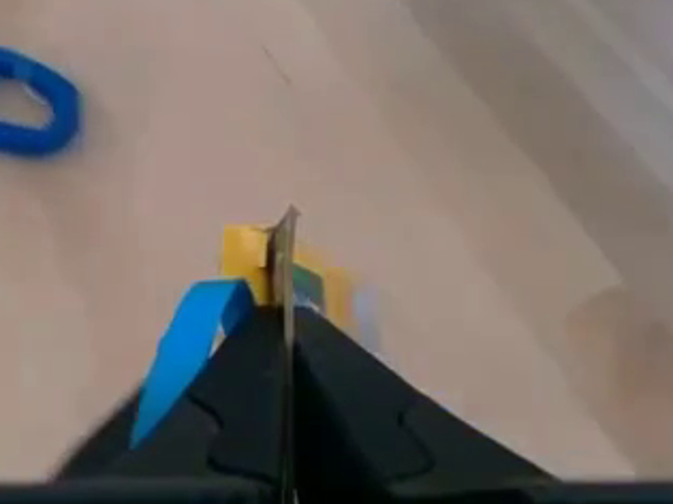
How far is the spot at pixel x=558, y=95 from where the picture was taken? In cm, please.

~32.2cm

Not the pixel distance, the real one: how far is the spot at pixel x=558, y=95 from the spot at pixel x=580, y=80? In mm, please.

~16mm

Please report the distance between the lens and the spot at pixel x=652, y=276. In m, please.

~0.285m

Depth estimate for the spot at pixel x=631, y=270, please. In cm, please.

~28.4cm

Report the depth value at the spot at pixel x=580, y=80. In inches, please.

~13.0in

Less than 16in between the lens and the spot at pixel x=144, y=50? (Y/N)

Y

